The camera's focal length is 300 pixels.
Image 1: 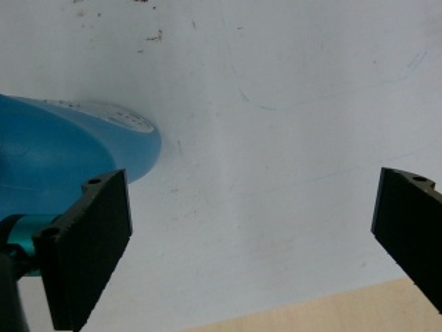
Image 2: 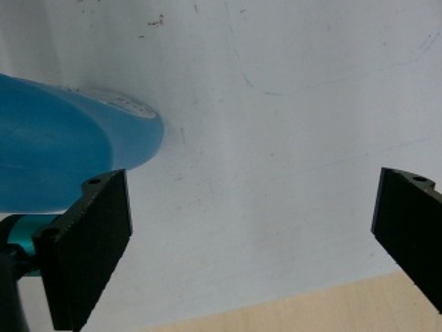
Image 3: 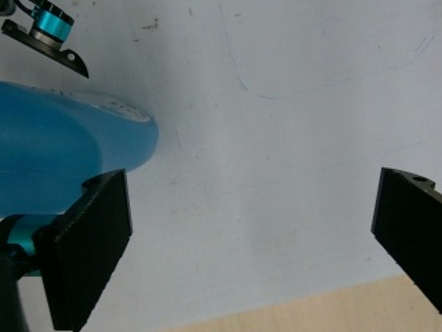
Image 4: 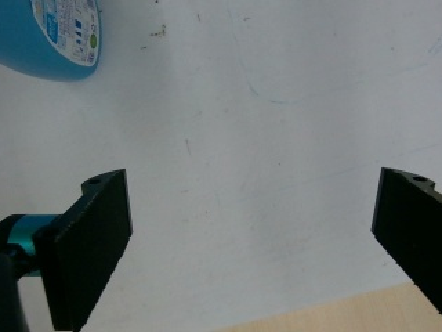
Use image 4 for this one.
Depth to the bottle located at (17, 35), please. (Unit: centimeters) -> It's about 15.1 centimetres away.
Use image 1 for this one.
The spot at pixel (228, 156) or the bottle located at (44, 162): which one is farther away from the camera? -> That would be the spot at pixel (228, 156).
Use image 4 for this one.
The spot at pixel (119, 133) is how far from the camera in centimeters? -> Estimated at 25.9 centimetres.
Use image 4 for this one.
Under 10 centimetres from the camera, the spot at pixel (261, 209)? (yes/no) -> no
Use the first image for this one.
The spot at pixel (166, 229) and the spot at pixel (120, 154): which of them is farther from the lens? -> The spot at pixel (166, 229) is further away.
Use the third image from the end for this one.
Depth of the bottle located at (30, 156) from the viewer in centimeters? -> It's about 10.5 centimetres away.
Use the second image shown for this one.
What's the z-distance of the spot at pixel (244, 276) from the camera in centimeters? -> The spot at pixel (244, 276) sits about 29.3 centimetres away.
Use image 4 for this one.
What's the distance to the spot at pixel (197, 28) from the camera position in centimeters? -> The camera is 24.7 centimetres from the spot at pixel (197, 28).
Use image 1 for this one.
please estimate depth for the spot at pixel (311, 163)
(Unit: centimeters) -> About 28.2 centimetres.
